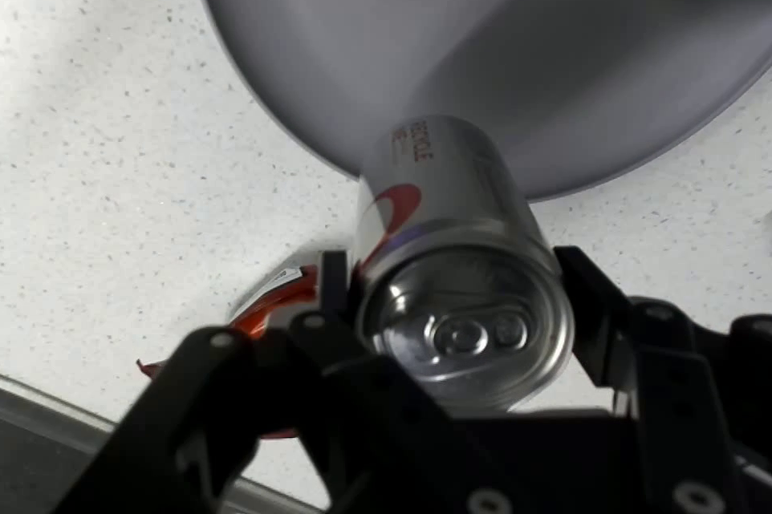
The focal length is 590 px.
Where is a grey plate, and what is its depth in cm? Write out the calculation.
Pixel: (567, 39)
Endpoints: (237, 67), (767, 67)
Apparent size = 767 - 237 = 530 px
True size ~ 23.6 cm
Depth = focal length * true size / apparent size = 590 * 23.6 / 530 = 26.3 cm
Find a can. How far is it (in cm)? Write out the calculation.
Pixel: (464, 312)
Endpoints: (356, 316), (537, 225)
Apparent size = sqrt((537 - 356)**2 + (316 - 225)**2) = 203 px
True size ~ 5.2 cm
Depth = focal length * true size / apparent size = 590 * 5.2 / 203 = 15.1 cm
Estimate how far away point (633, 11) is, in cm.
25.9
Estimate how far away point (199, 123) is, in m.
0.286
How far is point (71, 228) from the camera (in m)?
0.319
